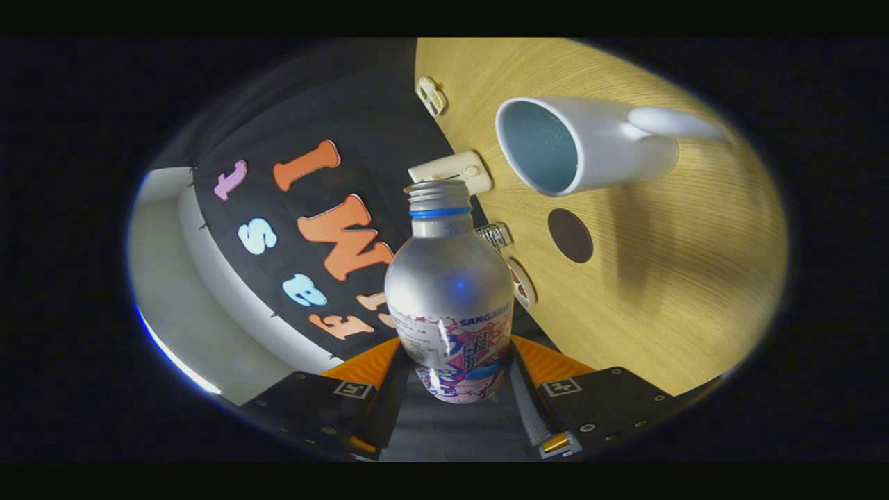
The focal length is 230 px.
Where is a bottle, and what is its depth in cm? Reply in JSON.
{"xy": [449, 282], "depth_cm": 8.8}
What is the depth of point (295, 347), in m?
1.301
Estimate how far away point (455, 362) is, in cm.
10.0
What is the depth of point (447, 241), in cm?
9.4
